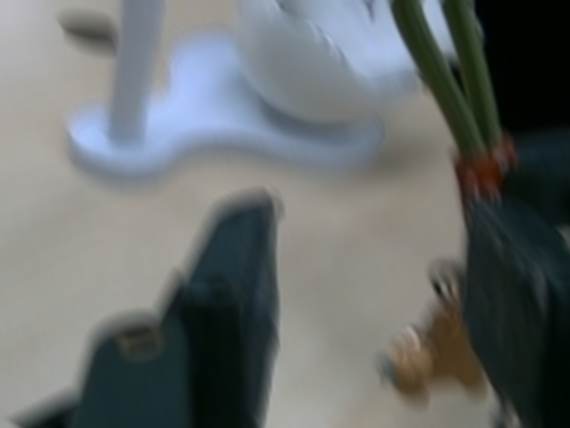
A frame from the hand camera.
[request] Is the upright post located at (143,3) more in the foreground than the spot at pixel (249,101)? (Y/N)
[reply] Y
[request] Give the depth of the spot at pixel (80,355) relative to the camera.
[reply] Depth: 9.5 inches.
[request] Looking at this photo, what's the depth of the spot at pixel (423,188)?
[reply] The camera is 16.1 inches from the spot at pixel (423,188).
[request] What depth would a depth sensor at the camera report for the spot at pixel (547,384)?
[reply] About 2.9 inches from the camera.
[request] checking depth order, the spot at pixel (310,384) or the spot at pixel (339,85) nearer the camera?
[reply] The nearer one is the spot at pixel (310,384).
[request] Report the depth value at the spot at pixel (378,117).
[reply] About 15.1 inches from the camera.
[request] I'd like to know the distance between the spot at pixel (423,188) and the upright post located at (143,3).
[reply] Estimated: 9.1 inches.
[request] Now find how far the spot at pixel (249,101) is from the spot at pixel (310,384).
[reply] Roughly 8.4 inches in a straight line.
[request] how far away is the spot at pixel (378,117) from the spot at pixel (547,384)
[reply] The distance is about 12.7 inches.
